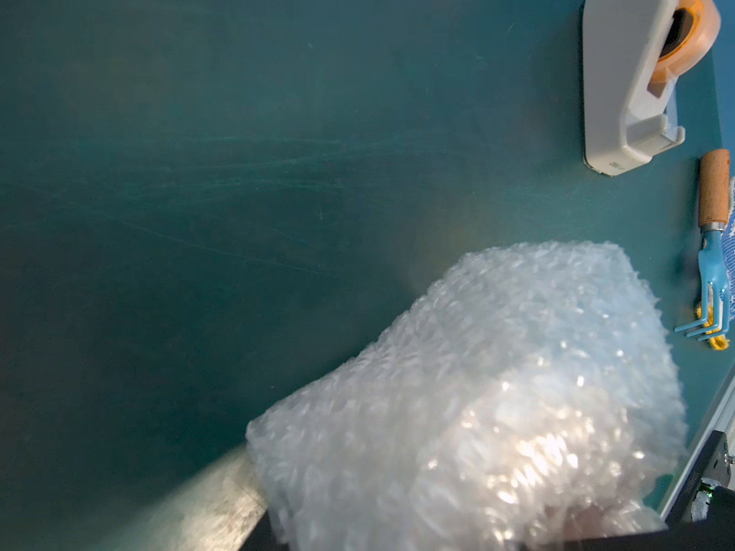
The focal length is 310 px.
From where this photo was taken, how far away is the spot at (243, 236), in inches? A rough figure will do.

5 in

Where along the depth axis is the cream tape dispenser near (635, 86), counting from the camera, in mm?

190 mm

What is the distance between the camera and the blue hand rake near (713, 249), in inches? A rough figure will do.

11 in

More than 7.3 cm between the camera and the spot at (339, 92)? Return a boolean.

true

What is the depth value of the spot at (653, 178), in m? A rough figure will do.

0.26 m

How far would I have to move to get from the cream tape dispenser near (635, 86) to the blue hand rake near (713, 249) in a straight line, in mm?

216 mm

